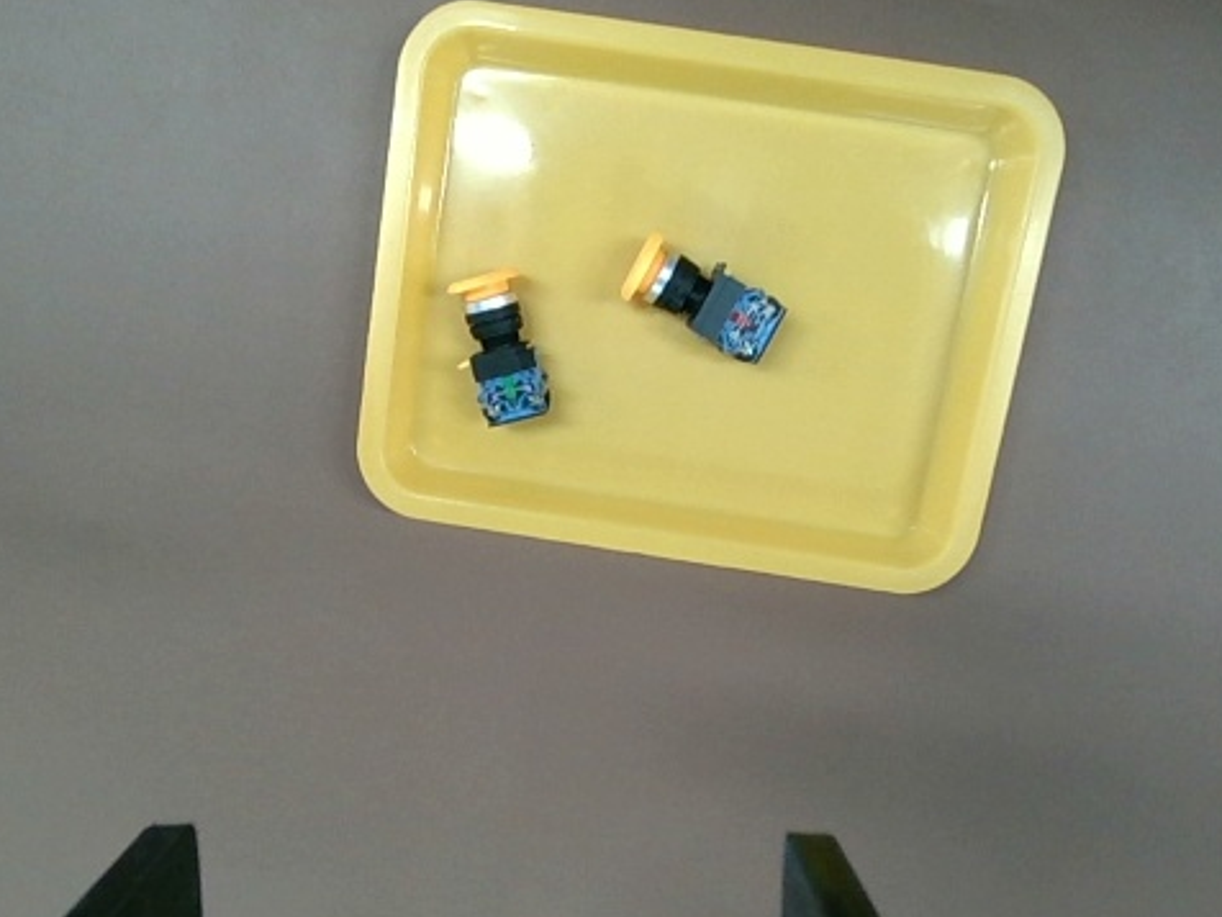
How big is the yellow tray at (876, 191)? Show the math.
Actual size ~ 33.1 cm
Opposite edges: (382, 248), (1019, 344)
Size in the image = sqrt((1019 - 382)**2 + (344 - 248)**2) = 644 px
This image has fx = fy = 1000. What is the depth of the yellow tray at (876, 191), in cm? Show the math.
Depth = focal length * actual size / size in the image = 1000 * 33.1 / 644 = 51.4 cm
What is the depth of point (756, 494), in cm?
55.4
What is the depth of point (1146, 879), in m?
0.575
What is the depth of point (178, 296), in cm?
55.3
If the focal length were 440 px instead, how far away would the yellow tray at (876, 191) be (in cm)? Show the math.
Depth = focal length * actual size / size in the image = 440 * 33.1 / 644 = 22.6 cm
